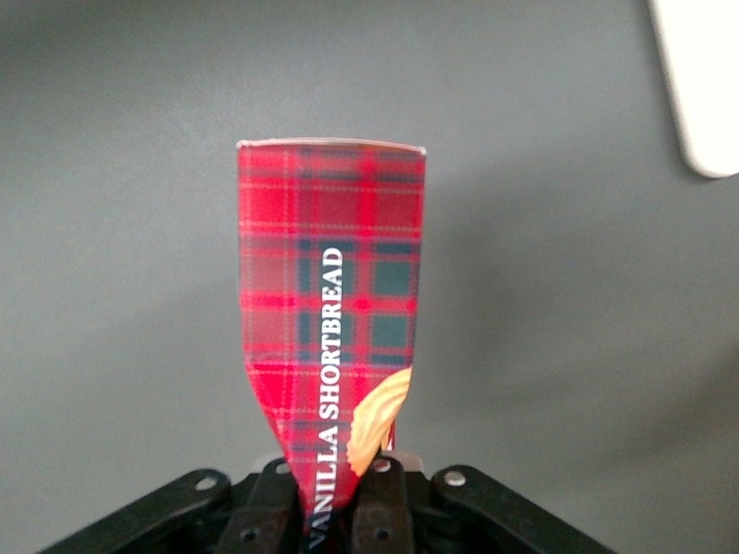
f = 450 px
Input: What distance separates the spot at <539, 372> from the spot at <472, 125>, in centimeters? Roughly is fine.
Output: About 24 centimeters.
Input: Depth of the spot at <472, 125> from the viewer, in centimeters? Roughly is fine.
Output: About 38 centimeters.
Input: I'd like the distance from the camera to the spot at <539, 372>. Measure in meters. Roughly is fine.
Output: About 0.43 meters.
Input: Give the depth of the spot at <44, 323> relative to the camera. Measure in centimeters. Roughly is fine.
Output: About 41 centimeters.
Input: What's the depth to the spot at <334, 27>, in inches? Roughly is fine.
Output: About 14 inches.
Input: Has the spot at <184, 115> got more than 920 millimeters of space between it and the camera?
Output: No.
